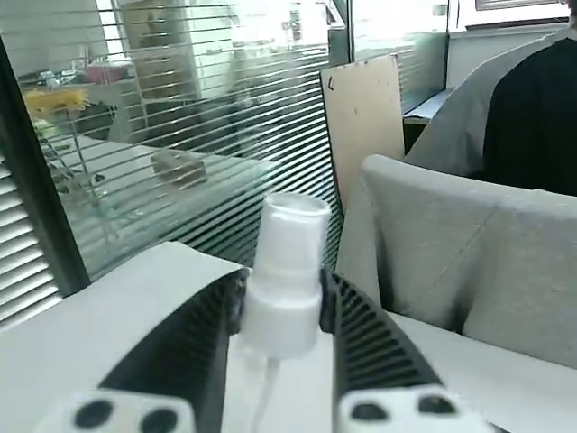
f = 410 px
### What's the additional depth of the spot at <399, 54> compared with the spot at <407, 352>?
~57.0 in

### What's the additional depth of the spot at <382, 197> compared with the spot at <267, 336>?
~15.1 in

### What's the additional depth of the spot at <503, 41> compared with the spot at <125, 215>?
~35.5 in

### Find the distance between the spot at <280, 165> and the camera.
~43.1 in

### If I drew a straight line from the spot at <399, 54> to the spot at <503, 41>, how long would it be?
~19.6 in

